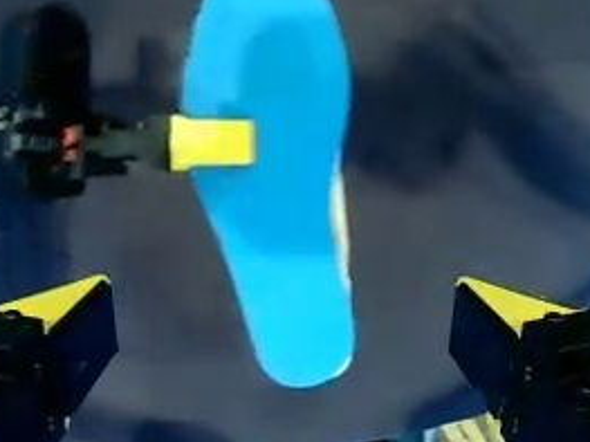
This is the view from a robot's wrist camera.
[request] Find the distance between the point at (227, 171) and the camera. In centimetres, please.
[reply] 23.7
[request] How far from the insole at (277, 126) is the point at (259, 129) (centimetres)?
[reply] 0.9
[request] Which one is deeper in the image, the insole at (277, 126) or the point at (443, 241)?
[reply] point at (443, 241)
